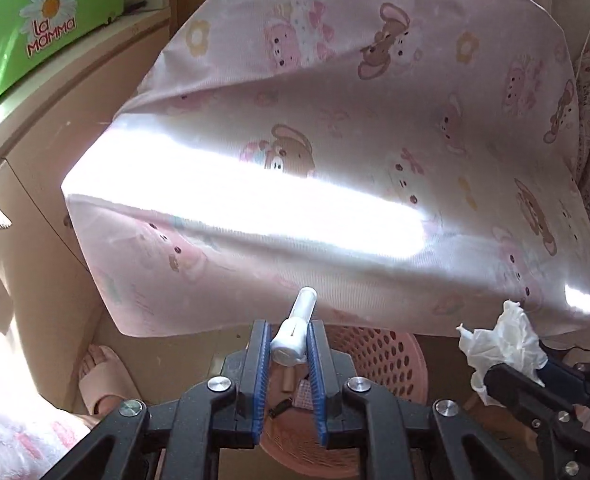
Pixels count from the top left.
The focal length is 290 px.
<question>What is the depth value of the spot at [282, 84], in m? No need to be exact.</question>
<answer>0.25</answer>
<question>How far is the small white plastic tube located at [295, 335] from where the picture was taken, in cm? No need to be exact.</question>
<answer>12</answer>
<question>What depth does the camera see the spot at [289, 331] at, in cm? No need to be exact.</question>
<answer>12</answer>
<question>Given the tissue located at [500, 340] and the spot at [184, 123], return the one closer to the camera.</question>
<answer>tissue located at [500, 340]</answer>
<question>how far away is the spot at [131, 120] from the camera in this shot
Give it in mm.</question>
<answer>204</answer>
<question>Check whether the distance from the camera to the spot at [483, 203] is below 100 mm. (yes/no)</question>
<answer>no</answer>
